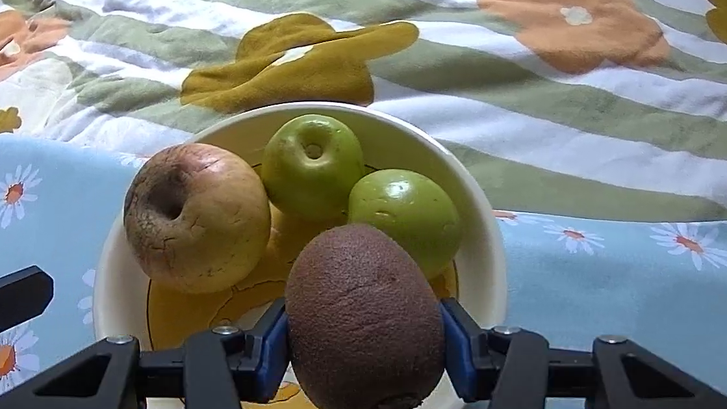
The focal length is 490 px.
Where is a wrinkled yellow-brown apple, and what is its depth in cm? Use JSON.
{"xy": [197, 216], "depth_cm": 19.7}
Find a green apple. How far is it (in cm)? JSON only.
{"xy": [405, 213], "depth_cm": 20.5}
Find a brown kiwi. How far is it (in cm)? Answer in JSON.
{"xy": [366, 324], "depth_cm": 11.2}
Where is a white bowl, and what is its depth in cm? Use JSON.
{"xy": [486, 242], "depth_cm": 21.4}
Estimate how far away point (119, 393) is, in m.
0.068
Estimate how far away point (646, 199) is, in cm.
44.9
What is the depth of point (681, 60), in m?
0.561
